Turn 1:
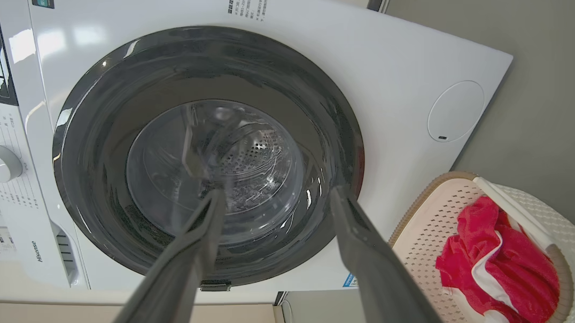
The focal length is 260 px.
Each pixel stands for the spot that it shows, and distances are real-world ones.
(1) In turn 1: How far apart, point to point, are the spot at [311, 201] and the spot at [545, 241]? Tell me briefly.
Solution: Approximately 30.8cm.
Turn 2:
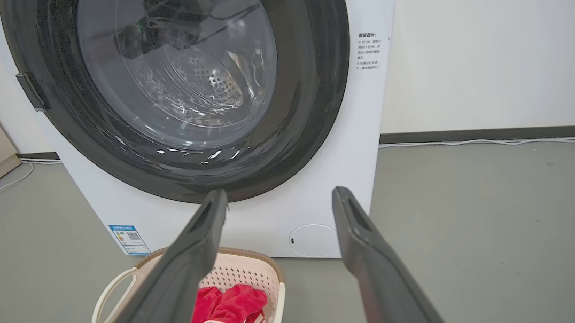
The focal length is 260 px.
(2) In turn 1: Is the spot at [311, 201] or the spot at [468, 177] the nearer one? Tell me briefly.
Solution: The spot at [468, 177] is closer.
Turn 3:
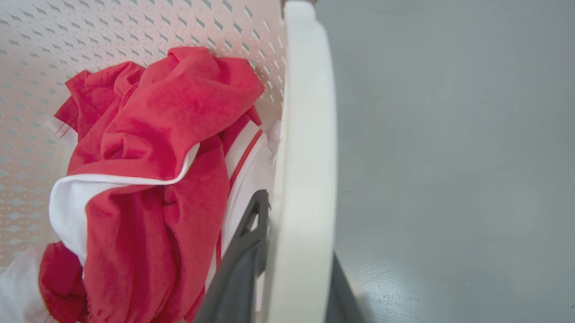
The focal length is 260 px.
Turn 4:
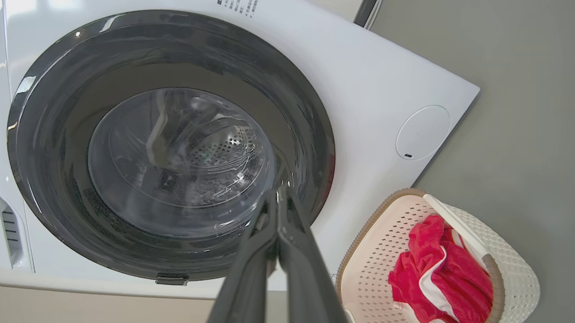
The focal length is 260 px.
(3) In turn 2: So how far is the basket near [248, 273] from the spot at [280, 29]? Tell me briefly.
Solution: The distance is about 42.0cm.
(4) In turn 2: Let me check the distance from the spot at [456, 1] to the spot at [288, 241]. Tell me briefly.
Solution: I'd say 74.8cm.
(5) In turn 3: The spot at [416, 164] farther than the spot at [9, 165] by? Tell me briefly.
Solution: That's about 16.2cm.
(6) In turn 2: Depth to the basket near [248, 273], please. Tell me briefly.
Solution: It's 49.4cm away.
